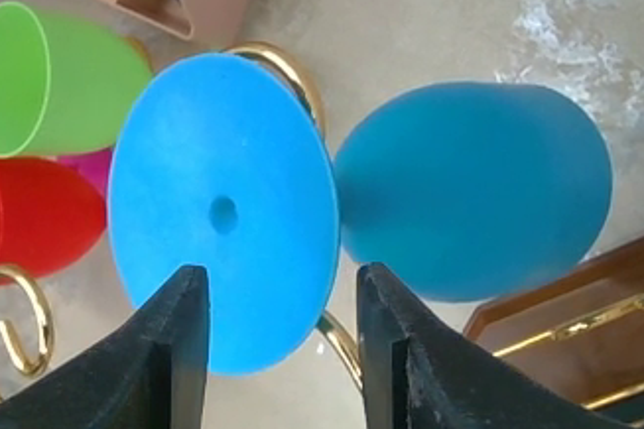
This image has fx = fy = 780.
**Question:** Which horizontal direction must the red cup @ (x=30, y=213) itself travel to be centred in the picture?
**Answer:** right

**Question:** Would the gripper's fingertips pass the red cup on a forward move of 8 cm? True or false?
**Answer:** false

